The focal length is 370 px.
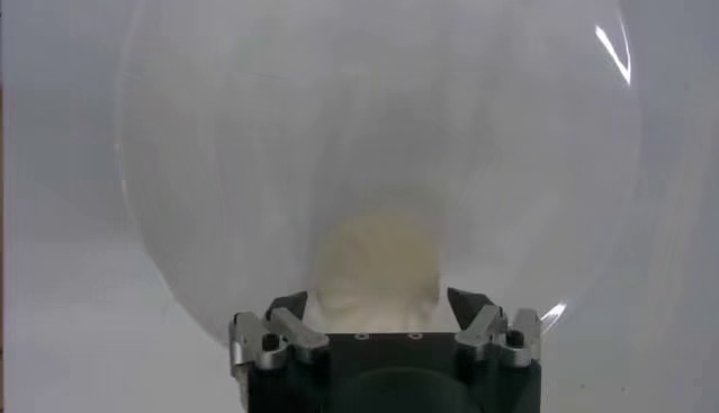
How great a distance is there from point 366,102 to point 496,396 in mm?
168

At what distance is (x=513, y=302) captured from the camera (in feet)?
0.872

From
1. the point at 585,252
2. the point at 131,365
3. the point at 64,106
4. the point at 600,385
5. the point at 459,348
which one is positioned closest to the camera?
the point at 459,348

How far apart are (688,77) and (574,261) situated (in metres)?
0.166

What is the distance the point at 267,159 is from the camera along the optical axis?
216 mm

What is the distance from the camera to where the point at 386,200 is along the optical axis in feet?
0.777

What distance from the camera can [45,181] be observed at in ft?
0.651

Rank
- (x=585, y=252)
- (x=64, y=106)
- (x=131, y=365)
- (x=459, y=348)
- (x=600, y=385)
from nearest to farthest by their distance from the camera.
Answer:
(x=459, y=348), (x=64, y=106), (x=131, y=365), (x=585, y=252), (x=600, y=385)

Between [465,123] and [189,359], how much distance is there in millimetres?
229

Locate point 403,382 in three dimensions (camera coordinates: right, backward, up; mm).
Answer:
(16, -130, -62)

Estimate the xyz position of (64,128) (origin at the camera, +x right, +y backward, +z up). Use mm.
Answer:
(-157, -197, 41)

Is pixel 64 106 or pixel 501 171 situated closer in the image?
pixel 64 106

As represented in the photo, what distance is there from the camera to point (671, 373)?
32.2 cm

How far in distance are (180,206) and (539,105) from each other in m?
0.234

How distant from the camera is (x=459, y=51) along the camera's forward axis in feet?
0.762

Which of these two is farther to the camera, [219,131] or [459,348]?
[219,131]

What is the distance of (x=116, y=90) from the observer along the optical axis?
20.0 centimetres

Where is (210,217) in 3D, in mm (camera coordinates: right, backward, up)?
(-85, -212, -6)

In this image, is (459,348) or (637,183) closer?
(459,348)

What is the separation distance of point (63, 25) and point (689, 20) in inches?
15.93

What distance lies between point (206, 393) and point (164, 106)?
17.4cm

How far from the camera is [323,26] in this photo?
0.698 feet

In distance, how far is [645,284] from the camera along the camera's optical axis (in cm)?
29.8
